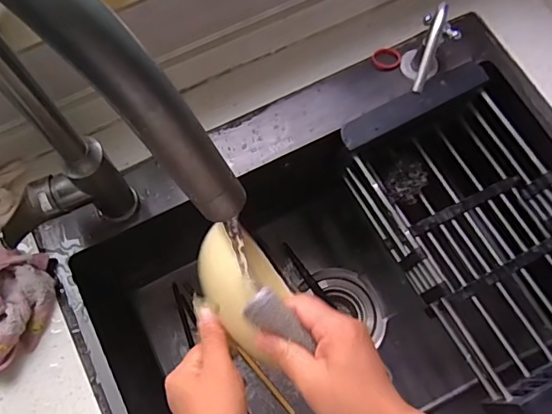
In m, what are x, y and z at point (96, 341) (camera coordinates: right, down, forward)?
(-0.190, 0.142, 0.503)

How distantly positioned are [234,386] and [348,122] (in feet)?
1.133

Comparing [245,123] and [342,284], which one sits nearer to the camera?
[245,123]

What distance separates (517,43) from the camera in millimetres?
651

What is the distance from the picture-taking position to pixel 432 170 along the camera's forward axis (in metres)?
0.676

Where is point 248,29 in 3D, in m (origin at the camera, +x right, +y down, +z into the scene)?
(-0.035, -0.212, 0.606)

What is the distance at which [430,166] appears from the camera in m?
0.681

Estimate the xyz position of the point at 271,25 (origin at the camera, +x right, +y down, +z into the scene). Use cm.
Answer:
(-0.8, -22.0, 61.5)

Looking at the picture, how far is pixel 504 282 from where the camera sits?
632mm

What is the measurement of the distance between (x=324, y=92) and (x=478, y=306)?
1.054ft

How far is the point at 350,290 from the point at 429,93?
297 millimetres

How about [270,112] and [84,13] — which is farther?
[270,112]

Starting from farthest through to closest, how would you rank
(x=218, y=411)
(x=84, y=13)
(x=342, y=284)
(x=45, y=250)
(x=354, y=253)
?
1. (x=354, y=253)
2. (x=342, y=284)
3. (x=45, y=250)
4. (x=218, y=411)
5. (x=84, y=13)

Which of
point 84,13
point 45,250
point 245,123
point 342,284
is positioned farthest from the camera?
point 342,284

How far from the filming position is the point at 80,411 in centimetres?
47.6

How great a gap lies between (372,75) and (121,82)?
50.8cm

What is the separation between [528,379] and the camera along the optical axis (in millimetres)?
582

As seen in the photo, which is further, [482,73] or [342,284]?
[342,284]

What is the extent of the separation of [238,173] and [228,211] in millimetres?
350

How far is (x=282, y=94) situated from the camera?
614 millimetres

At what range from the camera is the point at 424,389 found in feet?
2.771

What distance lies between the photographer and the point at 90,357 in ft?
1.630

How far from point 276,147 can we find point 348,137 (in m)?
0.085
